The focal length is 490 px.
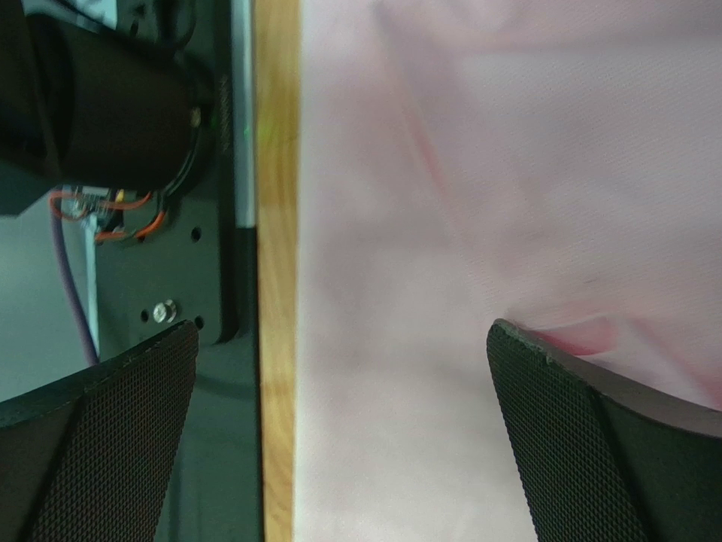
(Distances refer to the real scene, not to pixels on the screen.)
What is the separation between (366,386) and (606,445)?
113mm

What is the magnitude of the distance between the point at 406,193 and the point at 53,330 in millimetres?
255

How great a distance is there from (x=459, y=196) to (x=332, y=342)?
0.076 metres

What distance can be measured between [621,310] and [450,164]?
0.069m

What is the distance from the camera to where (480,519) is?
167 mm

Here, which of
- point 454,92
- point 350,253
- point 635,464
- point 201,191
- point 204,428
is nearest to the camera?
point 635,464

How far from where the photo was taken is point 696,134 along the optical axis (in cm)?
12.9

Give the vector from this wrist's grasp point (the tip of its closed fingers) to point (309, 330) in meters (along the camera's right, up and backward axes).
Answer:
(-0.016, -0.008, -0.051)

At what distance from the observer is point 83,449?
0.083 meters

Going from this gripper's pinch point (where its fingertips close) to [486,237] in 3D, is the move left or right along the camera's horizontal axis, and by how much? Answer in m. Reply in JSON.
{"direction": "right", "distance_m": 0.046}

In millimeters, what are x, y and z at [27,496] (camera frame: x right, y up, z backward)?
(-49, -33, -69)

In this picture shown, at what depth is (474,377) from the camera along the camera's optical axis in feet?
0.542

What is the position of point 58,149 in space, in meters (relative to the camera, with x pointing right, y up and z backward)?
(-0.103, 0.042, -0.161)

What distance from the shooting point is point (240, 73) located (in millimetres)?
210

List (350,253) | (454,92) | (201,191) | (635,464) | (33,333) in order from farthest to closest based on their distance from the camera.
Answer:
(33,333), (201,191), (350,253), (454,92), (635,464)

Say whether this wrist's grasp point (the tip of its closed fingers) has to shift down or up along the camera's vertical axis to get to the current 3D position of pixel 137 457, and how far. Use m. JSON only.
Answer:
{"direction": "down", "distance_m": 0.024}

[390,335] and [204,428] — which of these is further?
[204,428]

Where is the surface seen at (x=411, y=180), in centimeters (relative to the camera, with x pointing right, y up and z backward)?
(1.8, 3.2, -17.2)

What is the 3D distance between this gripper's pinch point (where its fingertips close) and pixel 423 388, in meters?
0.046

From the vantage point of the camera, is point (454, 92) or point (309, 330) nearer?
point (454, 92)

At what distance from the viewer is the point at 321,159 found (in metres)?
0.191

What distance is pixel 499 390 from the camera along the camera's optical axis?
0.457ft

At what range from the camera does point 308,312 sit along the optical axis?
200mm

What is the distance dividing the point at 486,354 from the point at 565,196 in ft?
0.185

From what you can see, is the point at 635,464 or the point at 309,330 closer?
the point at 635,464

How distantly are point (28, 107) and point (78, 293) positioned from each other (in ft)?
0.570

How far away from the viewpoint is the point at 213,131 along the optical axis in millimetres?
207
